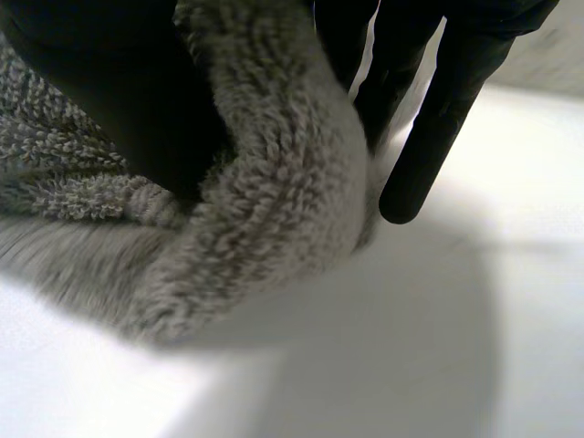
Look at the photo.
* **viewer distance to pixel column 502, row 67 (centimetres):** 53.6
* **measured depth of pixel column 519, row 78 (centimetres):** 52.9
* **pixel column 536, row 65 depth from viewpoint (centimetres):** 51.4
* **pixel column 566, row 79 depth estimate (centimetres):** 50.1
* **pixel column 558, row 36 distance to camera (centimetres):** 48.8
